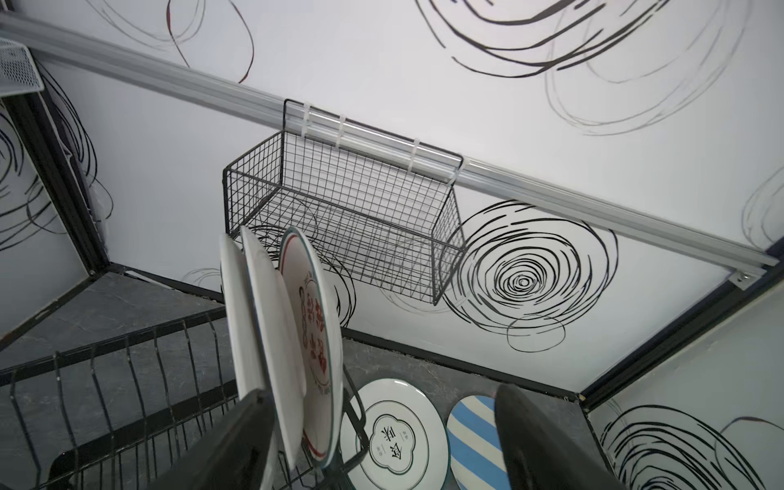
From fingertips to the dish rack @ (377, 215), what's the distance?
A) 84 millimetres
B) 180 millimetres
C) 388 millimetres
C) 388 millimetres
